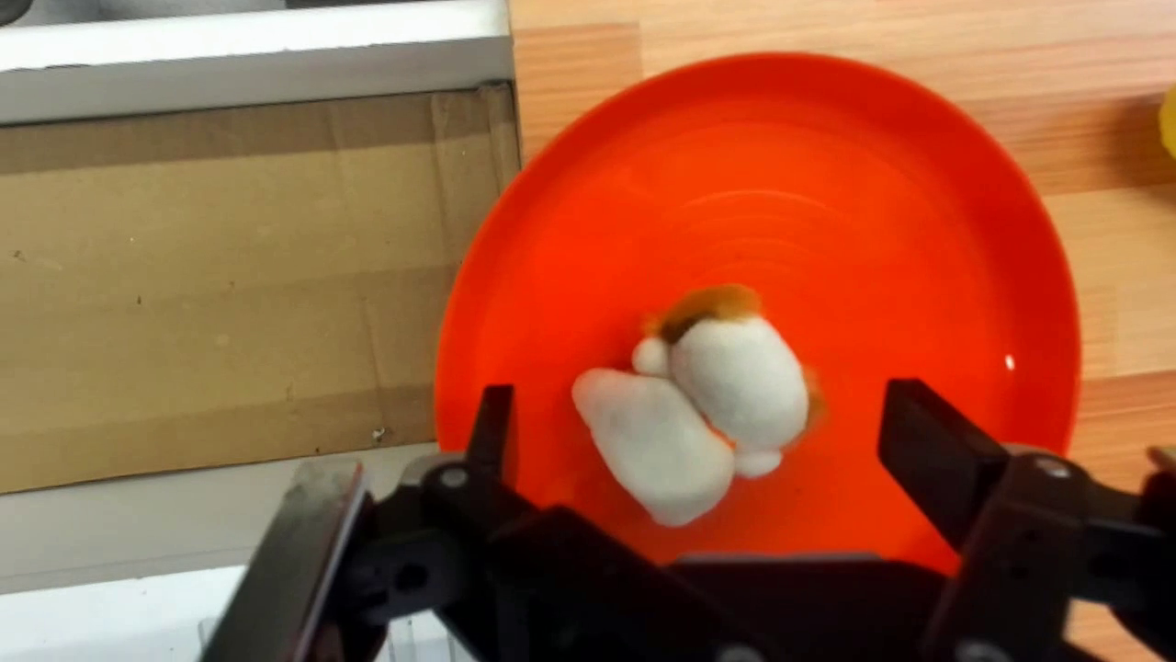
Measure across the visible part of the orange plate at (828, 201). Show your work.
Actual size ≈ 17.9 cm
Edge pixels: (449, 297), (1078, 321)
Apparent size = sqrt((1078 - 449)^2 + (321 - 297)^2) = 629 px
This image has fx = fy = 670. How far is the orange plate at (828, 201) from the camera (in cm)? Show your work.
Distance from the camera = focal length * actual size / apparent size = 670 * 17.9 / 629 = 19.1 cm
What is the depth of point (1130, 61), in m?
0.222
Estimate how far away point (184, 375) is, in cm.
30.3
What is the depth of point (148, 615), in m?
0.210
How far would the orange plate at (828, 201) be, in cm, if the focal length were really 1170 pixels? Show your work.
Distance from the camera = focal length * actual size / apparent size = 1170 * 17.9 / 629 = 33.3 cm
